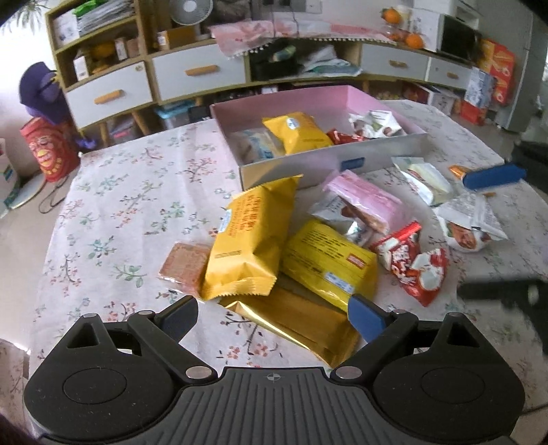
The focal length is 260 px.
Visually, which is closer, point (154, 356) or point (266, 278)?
point (154, 356)

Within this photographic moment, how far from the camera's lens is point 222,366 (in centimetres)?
15.9

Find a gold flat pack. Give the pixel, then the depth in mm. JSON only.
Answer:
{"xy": [301, 323], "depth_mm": 169}

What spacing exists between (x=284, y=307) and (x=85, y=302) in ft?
0.614

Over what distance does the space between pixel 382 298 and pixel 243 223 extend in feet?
0.409

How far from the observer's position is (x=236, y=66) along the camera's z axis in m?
0.853

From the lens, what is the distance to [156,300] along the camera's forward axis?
0.194 meters

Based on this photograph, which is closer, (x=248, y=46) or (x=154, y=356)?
(x=154, y=356)

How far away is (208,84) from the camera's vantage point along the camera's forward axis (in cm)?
87.6

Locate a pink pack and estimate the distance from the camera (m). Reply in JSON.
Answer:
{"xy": [365, 199], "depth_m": 0.222}

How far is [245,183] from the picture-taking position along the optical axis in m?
0.242

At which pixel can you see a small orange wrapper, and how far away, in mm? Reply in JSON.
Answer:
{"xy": [459, 169], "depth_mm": 288}

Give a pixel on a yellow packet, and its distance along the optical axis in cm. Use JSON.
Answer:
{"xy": [329, 262], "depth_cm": 18.7}

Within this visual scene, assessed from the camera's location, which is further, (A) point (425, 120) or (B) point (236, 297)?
(A) point (425, 120)

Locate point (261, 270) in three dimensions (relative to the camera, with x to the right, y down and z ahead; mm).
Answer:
(-9, 21, 158)

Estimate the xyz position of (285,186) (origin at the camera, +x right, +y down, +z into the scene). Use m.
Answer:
(0.009, -0.042, 0.214)

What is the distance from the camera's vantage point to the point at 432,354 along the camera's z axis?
61 mm

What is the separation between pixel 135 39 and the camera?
0.705 meters

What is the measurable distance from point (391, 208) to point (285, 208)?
0.317 ft

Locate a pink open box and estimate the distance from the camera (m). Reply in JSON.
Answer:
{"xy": [387, 152], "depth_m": 0.274}

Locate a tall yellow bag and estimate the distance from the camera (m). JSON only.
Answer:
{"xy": [252, 236], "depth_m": 0.172}

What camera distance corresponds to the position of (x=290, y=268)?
0.634 ft

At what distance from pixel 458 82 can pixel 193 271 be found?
184.0cm
